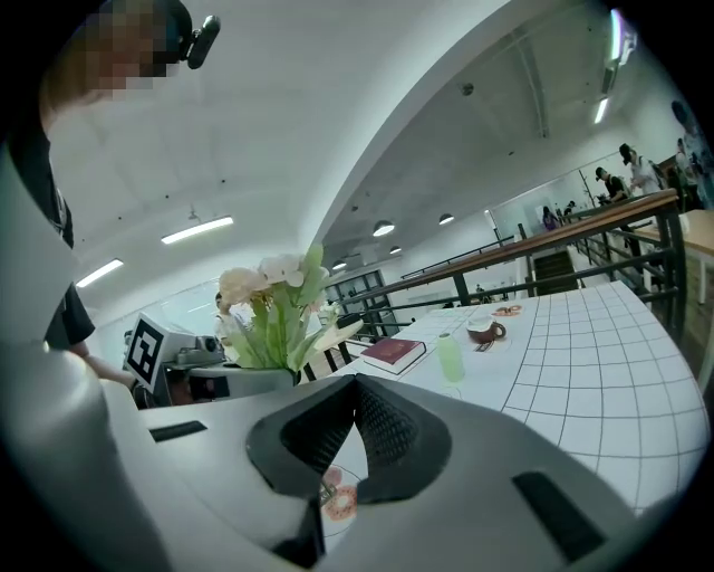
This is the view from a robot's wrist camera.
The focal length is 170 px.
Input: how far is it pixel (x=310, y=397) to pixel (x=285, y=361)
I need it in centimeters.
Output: 9.8
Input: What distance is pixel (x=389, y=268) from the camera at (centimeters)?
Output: 645.4
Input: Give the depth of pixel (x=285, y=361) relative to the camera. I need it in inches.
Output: 6.1
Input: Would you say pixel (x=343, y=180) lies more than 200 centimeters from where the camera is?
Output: no
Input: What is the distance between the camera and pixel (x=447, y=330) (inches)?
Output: 26.2
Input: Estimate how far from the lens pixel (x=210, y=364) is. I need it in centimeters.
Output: 15.7
